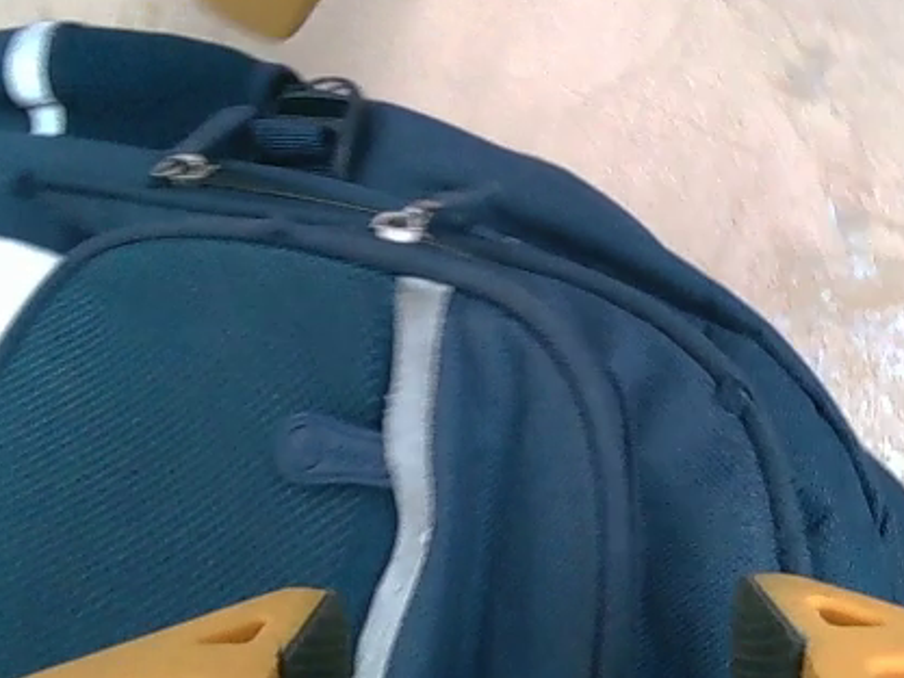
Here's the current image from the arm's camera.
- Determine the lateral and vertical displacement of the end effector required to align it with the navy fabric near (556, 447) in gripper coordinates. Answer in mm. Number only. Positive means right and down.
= [5, 27]
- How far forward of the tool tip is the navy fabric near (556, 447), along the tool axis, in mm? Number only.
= 71
